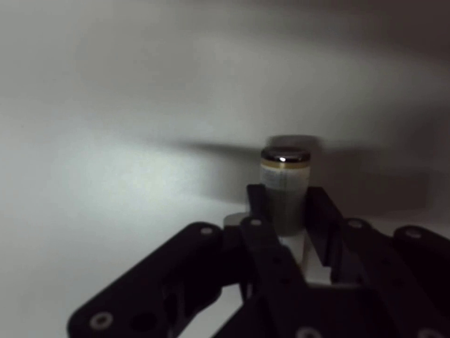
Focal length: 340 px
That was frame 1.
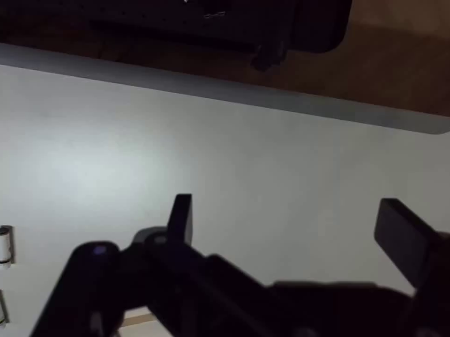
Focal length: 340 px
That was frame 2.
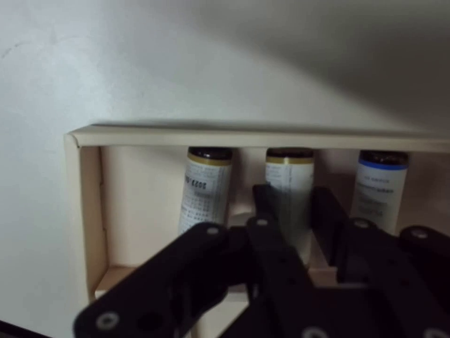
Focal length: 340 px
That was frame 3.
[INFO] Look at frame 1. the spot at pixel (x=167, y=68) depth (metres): 0.185
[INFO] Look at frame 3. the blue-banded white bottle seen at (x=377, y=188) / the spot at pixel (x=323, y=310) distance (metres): 0.112
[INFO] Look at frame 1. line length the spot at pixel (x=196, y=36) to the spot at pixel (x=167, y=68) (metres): 0.023
